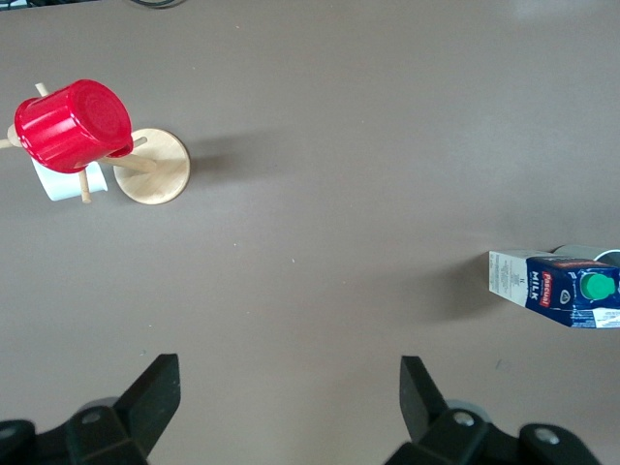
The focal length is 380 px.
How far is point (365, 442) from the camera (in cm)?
67.0
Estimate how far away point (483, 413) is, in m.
0.665
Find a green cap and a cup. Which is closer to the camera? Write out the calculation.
Green cap: at (597, 286), depth ≈ 44.3 cm
Cup: at (74, 126), depth ≈ 32.2 cm
Depths: 32.2 < 44.3
Closer: cup
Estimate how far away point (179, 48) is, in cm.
61.1
